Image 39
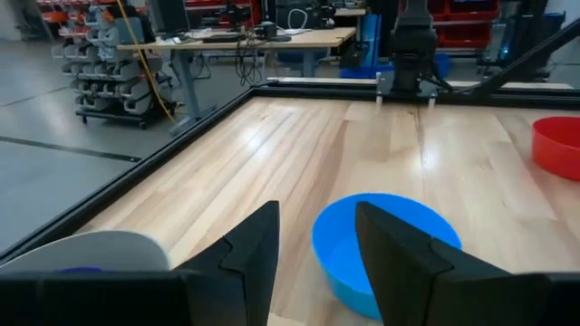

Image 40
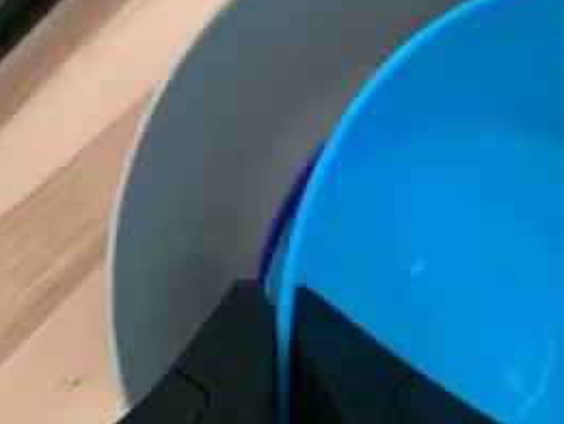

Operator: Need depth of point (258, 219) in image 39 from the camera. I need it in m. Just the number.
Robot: 0.088
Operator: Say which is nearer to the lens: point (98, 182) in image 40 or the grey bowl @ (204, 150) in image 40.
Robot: grey bowl @ (204, 150) in image 40
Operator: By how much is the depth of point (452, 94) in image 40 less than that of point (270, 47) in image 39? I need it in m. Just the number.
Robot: 1.897
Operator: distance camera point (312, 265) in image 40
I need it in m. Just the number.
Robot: 0.126
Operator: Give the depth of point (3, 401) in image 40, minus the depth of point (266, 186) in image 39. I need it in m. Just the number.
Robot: -0.225
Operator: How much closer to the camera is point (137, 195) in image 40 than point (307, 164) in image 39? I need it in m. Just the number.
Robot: 0.326
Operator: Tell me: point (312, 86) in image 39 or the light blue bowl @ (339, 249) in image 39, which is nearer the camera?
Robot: light blue bowl @ (339, 249) in image 39
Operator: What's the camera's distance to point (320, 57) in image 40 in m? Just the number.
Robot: 0.152
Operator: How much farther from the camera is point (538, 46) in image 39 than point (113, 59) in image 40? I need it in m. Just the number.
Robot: 0.350
